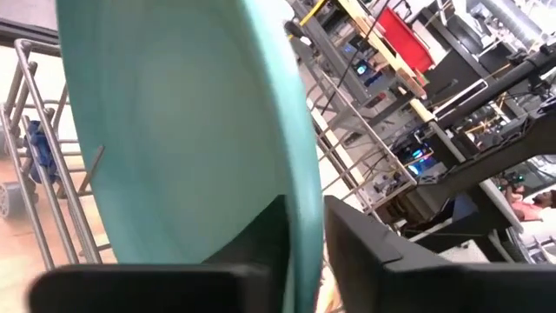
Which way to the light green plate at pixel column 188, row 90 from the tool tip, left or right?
Left, I think.
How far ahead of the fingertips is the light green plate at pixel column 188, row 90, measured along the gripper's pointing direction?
That'd be 4.2cm.
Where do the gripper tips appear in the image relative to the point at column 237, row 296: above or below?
In the image, the gripper tips are above the point at column 237, row 296.
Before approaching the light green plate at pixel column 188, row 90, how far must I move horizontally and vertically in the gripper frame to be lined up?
Move 5.5cm left and 4.0cm up.
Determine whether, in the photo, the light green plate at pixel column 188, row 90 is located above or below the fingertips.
In the photo, the light green plate at pixel column 188, row 90 is above the fingertips.
